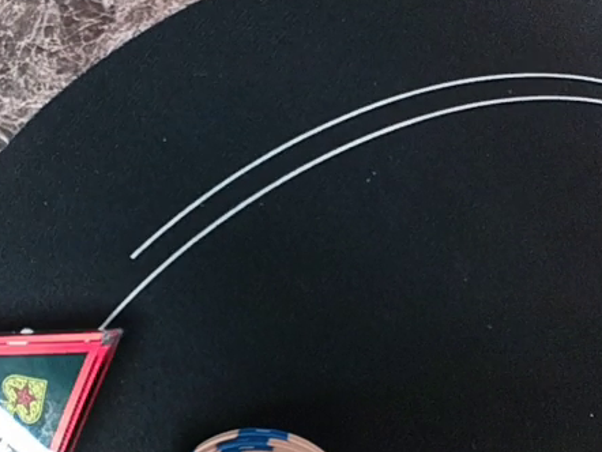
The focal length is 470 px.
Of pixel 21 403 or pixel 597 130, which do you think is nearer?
pixel 21 403

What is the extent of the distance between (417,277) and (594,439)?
0.075 metres

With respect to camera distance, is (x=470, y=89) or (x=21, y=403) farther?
(x=470, y=89)

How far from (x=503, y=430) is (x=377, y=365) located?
0.040 metres

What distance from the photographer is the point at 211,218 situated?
103 millimetres

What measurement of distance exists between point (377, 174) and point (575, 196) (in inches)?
2.26

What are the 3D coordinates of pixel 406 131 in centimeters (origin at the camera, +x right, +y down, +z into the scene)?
(2.6, -2.3, 11.0)

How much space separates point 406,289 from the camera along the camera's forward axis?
0.106m

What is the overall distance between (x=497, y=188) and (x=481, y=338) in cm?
3.7

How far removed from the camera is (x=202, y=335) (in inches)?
3.95

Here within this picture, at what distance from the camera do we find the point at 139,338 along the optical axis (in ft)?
0.325

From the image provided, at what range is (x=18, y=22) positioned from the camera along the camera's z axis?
0.350 feet

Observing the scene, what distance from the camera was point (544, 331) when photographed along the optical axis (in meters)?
0.108

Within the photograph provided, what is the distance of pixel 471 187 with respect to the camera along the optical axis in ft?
0.361

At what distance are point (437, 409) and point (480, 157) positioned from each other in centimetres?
6.2

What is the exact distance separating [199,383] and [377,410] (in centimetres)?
4.2

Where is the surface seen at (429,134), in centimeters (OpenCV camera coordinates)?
(3.2, -2.3, 11.0)

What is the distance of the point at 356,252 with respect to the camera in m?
0.106

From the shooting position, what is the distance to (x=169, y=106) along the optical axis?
4.16 inches

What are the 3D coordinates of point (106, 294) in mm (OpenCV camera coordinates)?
(-44, 16, 99)
